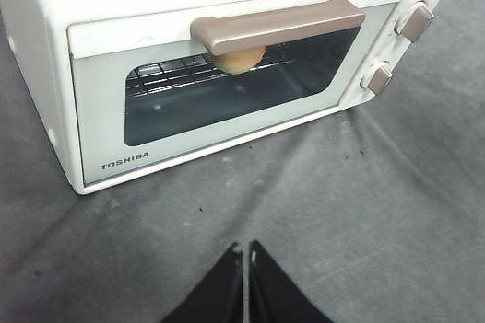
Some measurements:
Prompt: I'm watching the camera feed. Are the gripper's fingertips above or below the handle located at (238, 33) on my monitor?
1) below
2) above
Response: 1

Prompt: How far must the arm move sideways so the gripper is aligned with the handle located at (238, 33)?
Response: Left 5 millimetres

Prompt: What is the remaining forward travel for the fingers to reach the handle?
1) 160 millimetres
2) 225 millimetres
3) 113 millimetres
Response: 1

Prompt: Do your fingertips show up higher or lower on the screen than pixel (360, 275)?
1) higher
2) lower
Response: 1

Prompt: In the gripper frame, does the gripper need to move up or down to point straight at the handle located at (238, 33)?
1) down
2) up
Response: 2

